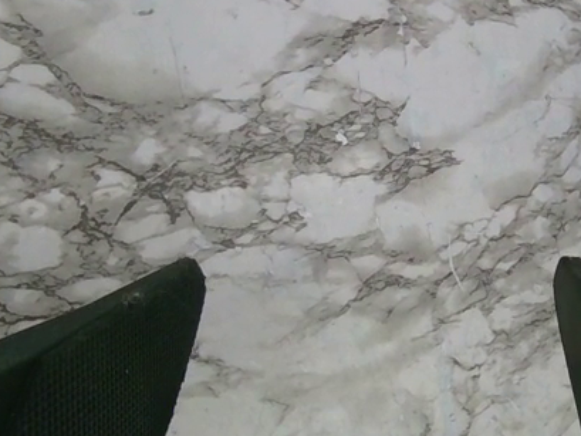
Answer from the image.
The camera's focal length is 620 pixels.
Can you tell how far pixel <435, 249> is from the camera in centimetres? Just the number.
40.0
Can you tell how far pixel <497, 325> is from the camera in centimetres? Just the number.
42.0
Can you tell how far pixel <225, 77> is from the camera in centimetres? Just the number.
34.8
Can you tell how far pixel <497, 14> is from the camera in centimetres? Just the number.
42.9
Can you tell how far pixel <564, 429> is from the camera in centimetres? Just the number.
44.3
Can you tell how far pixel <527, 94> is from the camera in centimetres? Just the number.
43.8
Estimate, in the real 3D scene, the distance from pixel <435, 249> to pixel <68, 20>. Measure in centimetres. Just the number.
24.7
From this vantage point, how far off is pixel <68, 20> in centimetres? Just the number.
31.9
